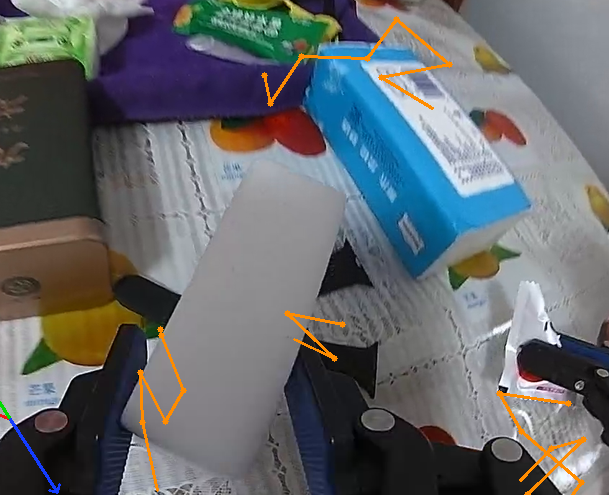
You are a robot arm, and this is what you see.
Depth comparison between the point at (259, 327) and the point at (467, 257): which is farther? point at (467, 257)
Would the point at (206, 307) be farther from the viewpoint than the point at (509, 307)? No.
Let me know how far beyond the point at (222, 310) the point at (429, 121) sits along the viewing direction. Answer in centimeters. 16.2
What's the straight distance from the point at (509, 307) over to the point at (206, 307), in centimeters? 24.9
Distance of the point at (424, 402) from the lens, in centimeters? 22.6
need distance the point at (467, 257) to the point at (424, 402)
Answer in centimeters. 10.5
